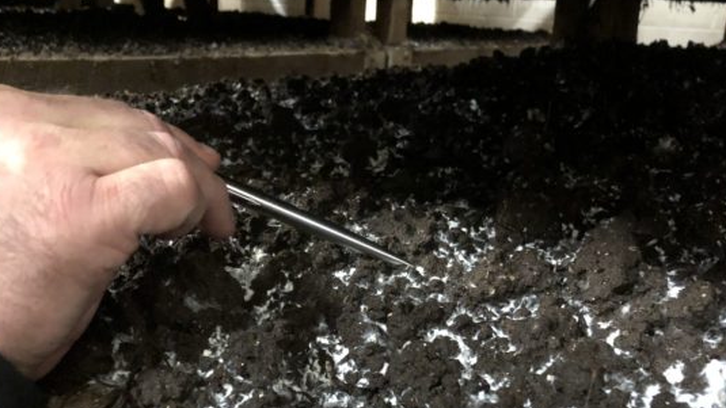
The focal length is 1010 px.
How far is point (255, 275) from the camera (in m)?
0.48
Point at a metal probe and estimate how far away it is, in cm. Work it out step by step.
Pixel: (308, 222)
Edge pixels: (225, 187), (410, 266)
Size in pixels = √((410 - 225)² + (266 - 187)²) = 201 px
True size ≈ 9.4 cm
Distance from the camera = focal length × true size / size in pixels = 1010 × 9.4 / 201 = 47.2 cm
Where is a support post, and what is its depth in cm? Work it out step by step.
Pixel: (595, 15)
Edge pixels: (555, 12), (638, 16)
Size in pixels = √((638 - 555)² + (16 - 12)²) = 83 px
True size ≈ 9.0 cm
Distance from the camera = focal length × true size / size in pixels = 1010 × 9.0 / 83 = 109.5 cm
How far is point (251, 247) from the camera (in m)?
0.51
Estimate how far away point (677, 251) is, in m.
0.49
